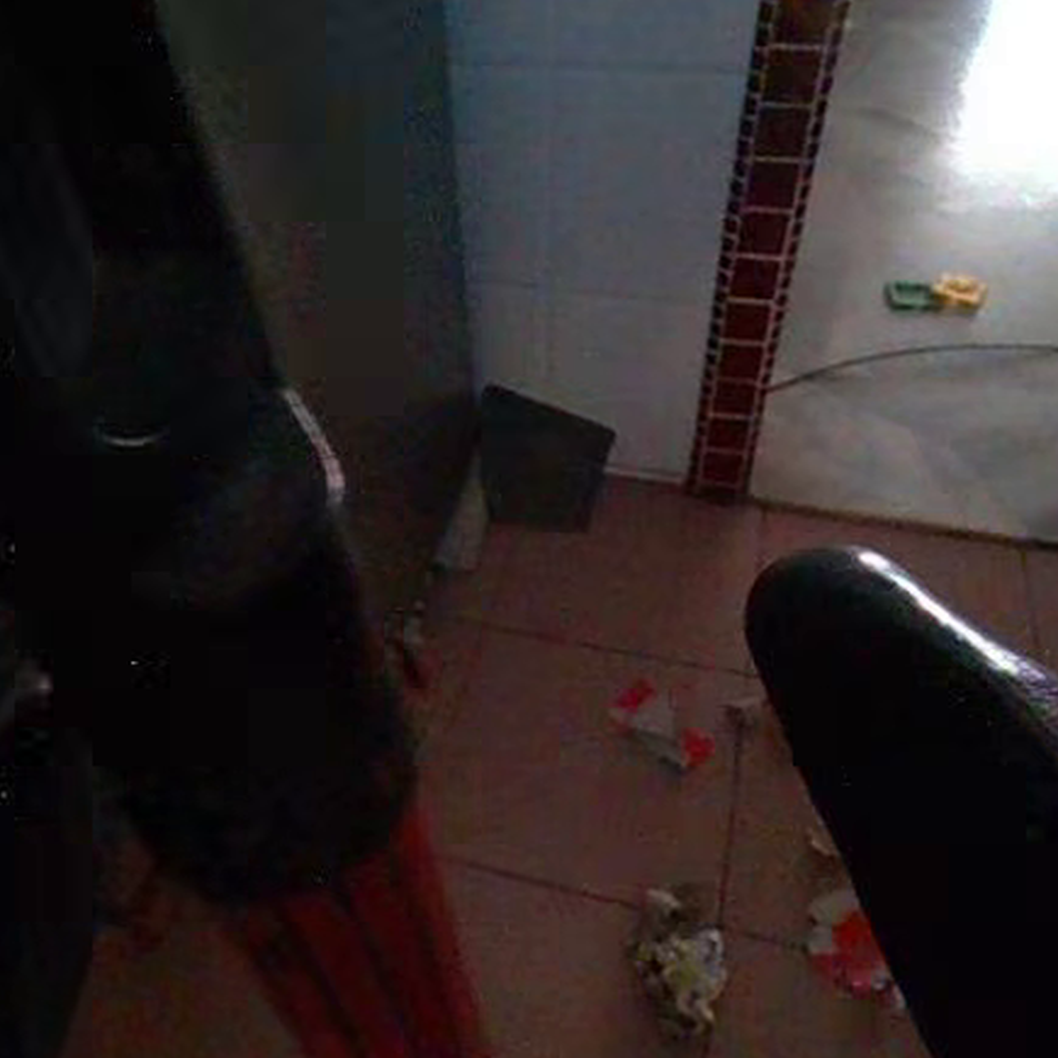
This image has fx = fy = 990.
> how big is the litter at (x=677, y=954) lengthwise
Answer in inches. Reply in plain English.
Physically, the litter at (x=677, y=954) is about 4.4 inches in length.
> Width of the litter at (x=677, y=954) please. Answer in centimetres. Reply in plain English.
In reality, the litter at (x=677, y=954) is 7.4 centimetres wide.
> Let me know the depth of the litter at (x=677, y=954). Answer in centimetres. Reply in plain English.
The litter at (x=677, y=954) appears at a camera distance of 80.3 centimetres.
